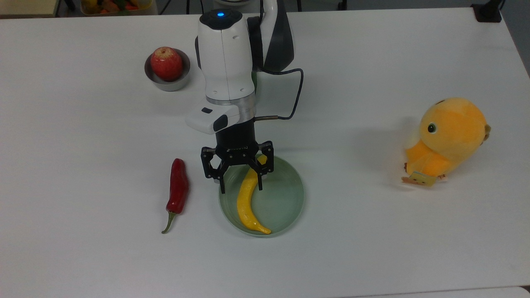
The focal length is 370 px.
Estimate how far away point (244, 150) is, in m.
0.71
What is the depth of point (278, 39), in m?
0.66
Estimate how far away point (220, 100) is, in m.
0.62
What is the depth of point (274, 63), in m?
0.69
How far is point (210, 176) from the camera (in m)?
0.73
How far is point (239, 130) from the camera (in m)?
0.66
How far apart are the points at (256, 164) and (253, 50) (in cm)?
21.8
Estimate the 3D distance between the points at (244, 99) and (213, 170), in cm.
18.5
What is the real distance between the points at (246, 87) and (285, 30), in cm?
13.3
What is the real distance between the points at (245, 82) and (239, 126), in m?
0.08
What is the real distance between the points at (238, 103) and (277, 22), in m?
0.17
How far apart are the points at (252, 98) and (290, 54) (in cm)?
11.9
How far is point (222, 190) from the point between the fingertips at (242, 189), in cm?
4.3
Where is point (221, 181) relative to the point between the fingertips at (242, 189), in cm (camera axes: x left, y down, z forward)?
3.9, -1.8, -2.8
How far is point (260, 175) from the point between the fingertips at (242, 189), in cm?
5.8
